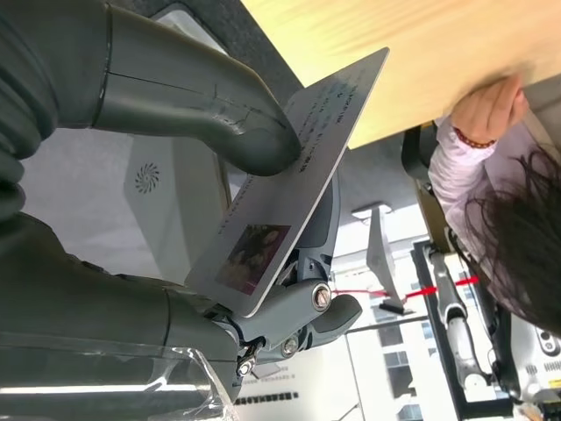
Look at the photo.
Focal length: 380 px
Operator: Not the pixel distance, the real one: how far is point (x=207, y=198) from point (x=146, y=147)? Give it in cm. Leave out the unit.
Robot: 22.7
Operator: How far is point (x=526, y=380) from where the picture was taken? Give it in cm. Leave out the unit.
Robot: 143.7
Operator: Point (x=194, y=146) vs point (x=358, y=263): is the first one farther from the camera? Yes or no?
Robot: No
Operator: Point (x=438, y=76) or point (x=207, y=198), which one's closer?
Robot: point (x=438, y=76)
Operator: How far is point (x=146, y=147) from me, looking through this camera? Give it in cm. Leave out the unit.
Robot: 109.5
Operator: Distance of point (x=208, y=209) from the lens? Give it in cm. Leave out the unit.
Robot: 112.0
Operator: Calculate the distance from point (x=526, y=380) to point (x=194, y=146). Give it in cm. Leave out the unit.
Robot: 151.3
